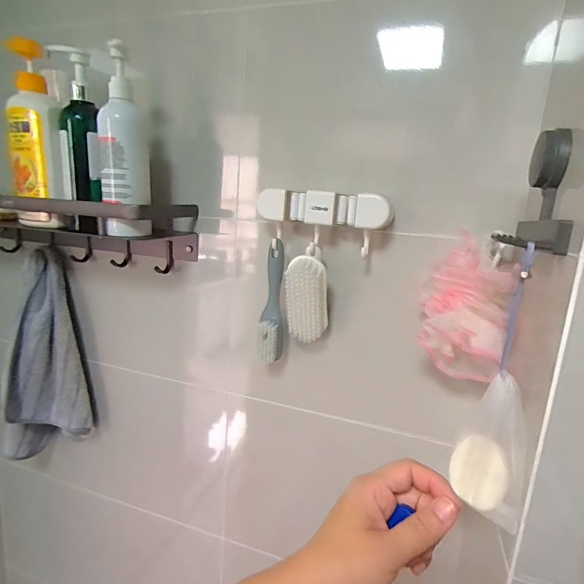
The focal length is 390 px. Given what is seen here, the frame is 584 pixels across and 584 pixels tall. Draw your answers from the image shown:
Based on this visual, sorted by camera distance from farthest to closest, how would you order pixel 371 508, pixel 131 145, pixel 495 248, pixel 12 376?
pixel 12 376
pixel 131 145
pixel 495 248
pixel 371 508

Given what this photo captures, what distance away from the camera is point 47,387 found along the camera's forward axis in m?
0.72

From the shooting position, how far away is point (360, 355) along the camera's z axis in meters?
0.61

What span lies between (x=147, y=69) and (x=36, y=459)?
0.79 metres

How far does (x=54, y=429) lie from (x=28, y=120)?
0.60 m

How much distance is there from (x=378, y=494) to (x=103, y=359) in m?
0.68

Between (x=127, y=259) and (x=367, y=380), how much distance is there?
0.46m

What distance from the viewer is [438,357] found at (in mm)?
503

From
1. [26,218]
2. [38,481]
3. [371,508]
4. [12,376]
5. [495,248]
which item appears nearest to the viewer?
[371,508]

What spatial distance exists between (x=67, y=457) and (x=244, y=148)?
2.423ft

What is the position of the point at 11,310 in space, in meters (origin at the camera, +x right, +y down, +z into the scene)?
(-0.600, 0.040, 0.826)

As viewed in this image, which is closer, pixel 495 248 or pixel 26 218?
pixel 495 248

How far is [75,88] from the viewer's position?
531mm

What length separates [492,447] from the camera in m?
0.38

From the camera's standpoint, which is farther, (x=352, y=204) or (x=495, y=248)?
(x=352, y=204)

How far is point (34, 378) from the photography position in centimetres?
70.2

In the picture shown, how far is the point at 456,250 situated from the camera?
474mm

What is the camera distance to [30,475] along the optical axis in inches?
32.94

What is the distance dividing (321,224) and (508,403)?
12.19 inches

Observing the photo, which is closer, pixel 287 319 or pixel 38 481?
pixel 287 319

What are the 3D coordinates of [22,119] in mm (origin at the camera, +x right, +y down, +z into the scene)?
(-372, -238, 534)

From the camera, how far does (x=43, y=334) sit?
70.3 cm

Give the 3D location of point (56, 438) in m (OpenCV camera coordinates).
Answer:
(-0.491, 0.305, 0.807)
